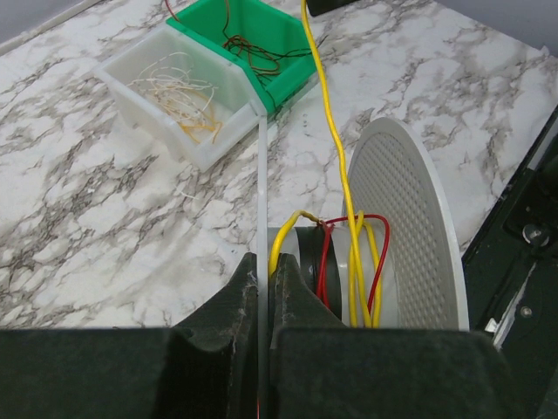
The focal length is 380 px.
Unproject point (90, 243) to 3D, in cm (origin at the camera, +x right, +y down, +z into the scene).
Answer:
(-21.6, 4.0, 43.7)

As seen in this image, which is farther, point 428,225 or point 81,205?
point 81,205

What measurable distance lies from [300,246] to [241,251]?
0.259 m

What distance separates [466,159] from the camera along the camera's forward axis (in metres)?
0.500

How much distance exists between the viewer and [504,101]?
55.3cm

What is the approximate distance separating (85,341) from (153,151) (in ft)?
1.638

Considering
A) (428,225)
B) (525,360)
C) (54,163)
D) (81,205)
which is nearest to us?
(428,225)

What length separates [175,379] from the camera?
35 mm

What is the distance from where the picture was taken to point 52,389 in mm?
31

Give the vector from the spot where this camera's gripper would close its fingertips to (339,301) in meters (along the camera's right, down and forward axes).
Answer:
(0.030, 0.021, 0.020)

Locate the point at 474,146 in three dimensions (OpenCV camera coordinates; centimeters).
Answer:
(27.1, -8.7, 51.1)

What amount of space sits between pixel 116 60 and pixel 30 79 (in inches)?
7.47

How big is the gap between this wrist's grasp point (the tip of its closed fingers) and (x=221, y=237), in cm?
30.0

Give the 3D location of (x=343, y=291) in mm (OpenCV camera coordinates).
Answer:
(30, 37, 170)

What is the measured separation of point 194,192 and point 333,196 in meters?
0.172

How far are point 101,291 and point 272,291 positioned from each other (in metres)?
0.364

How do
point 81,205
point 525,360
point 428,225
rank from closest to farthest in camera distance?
1. point 428,225
2. point 525,360
3. point 81,205

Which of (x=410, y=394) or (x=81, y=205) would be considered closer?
(x=410, y=394)

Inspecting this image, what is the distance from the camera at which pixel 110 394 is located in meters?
0.030

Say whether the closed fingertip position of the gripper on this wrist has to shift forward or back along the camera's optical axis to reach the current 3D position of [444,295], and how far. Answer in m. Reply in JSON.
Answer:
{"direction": "back", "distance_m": 0.024}

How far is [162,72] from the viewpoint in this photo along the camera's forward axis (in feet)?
1.721

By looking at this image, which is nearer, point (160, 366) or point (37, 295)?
point (160, 366)

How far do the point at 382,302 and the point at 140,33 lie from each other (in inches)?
24.45

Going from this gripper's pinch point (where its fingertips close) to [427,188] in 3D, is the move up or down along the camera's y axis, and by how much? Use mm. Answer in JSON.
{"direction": "up", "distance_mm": 29}

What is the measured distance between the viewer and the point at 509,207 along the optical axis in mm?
462

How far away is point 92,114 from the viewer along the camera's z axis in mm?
532

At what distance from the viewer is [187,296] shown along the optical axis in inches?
16.05
